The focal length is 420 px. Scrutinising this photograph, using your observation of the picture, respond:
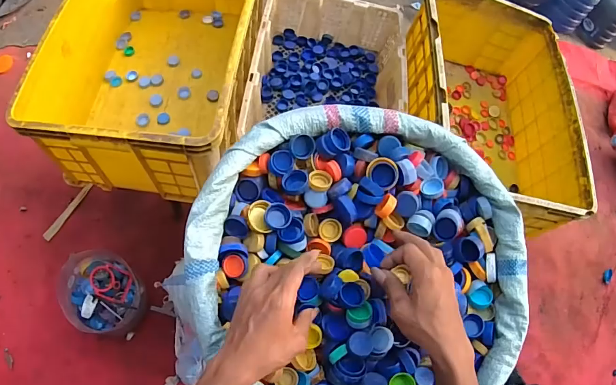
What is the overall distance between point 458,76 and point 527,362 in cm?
115.7

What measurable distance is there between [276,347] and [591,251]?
181.1 centimetres

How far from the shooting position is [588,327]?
1.482m

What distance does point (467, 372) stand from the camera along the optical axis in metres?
0.363

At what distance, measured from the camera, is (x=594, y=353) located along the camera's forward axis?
4.710ft

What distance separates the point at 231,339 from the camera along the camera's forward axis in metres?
0.381

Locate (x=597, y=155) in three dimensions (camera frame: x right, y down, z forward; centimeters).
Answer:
(158.2, -22.9, 188.1)

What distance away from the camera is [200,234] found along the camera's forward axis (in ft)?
1.542

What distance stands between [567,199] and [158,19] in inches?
48.18

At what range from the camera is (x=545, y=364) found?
1.385 meters

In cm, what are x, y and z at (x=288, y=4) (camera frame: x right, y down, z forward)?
(-4.7, -50.7, 104.2)

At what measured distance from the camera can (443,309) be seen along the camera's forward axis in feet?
1.262

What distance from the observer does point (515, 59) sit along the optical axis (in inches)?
47.57

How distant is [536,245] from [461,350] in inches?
54.54

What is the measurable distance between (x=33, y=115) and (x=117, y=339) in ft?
2.927

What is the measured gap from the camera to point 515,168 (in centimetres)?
118.4

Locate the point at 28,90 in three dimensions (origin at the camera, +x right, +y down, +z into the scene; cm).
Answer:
(-53.5, -20.8, 65.9)

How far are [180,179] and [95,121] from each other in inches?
13.14
